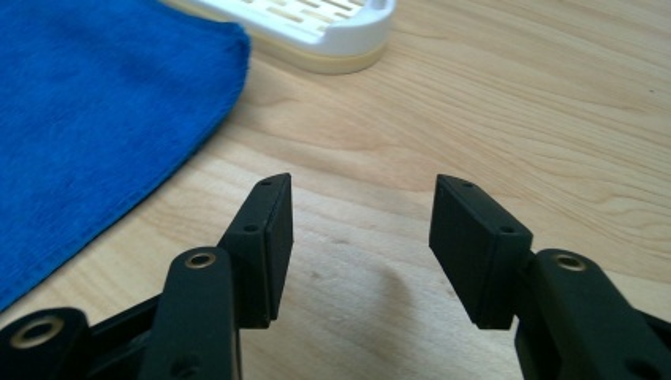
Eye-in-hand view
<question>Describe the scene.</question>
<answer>Two black gripper fingers reach over a light wood-grain surface, with nothing held between them. A blue cloth lies on the left, and a white slotted object with a cream base is partly visible at the top.</answer>
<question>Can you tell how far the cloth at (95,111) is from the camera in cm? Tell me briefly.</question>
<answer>14.8 cm or so.</answer>
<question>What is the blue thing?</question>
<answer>A cloth, possibly a towel.</answer>
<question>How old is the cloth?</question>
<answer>Can't tell from the photo.</answer>
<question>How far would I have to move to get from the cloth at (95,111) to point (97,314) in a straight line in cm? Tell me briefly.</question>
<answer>8.9 cm</answer>
